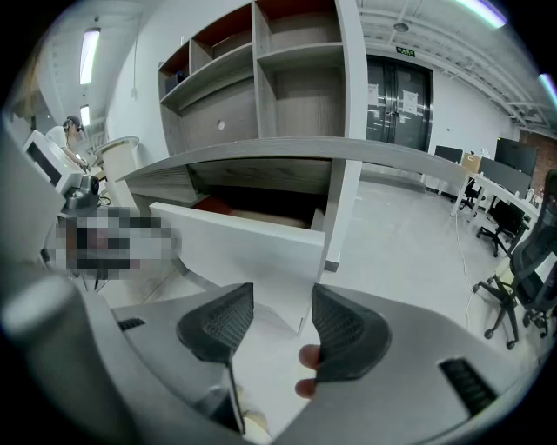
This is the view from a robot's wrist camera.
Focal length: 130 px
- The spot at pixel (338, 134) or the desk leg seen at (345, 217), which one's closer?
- the spot at pixel (338, 134)
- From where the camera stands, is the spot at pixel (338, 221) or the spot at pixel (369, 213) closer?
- the spot at pixel (338, 221)
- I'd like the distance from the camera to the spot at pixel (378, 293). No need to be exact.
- 23 inches
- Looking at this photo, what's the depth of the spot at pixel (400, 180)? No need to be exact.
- 80 inches
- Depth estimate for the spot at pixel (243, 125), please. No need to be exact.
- 19 inches
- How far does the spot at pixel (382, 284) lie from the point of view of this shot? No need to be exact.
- 25 inches
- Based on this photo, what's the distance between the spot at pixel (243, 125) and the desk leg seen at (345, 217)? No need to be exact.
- 24 inches
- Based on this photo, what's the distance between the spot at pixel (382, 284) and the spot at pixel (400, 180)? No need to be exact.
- 101 inches
